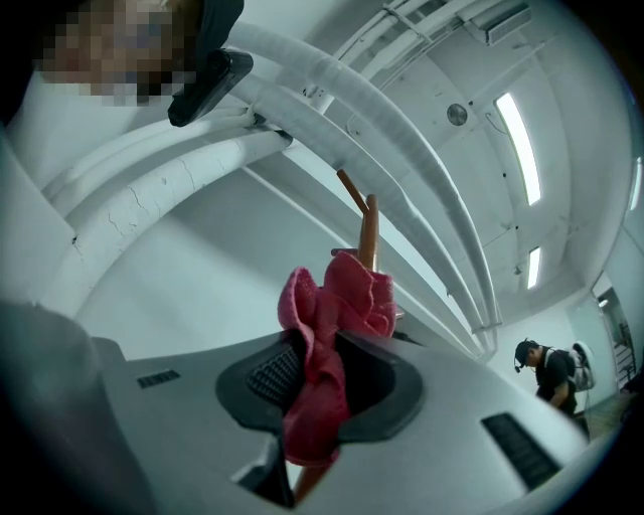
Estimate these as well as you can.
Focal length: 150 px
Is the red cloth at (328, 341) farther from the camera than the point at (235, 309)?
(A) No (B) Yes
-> A
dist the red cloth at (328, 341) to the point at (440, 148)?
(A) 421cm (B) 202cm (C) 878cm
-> B
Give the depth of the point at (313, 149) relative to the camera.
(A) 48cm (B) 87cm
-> A
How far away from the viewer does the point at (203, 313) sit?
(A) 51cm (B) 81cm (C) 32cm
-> C
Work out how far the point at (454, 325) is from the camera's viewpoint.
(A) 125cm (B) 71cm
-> A
